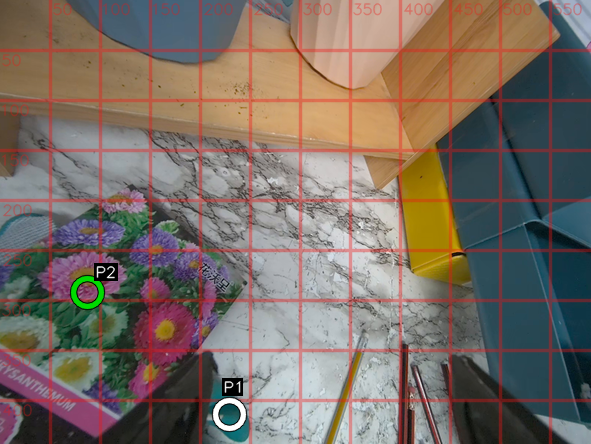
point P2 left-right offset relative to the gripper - Left: 146 mm
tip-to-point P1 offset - Left: 67 mm, down: 91 mm, forward: 32 mm
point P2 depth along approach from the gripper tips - 55 mm
